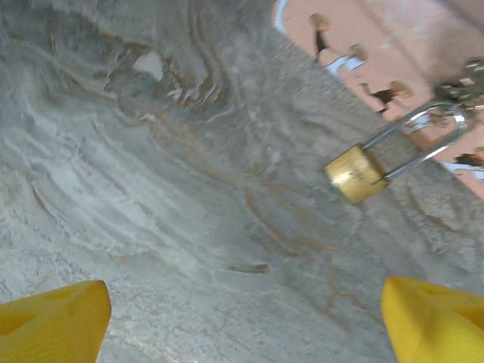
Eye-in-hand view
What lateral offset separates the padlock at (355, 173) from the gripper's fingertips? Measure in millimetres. To be in line with the padlock at (355, 173), the fingertips should slide 64 mm to the right.
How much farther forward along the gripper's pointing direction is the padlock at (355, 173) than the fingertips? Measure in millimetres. The gripper's remaining advance to be level with the padlock at (355, 173) is 86 mm.
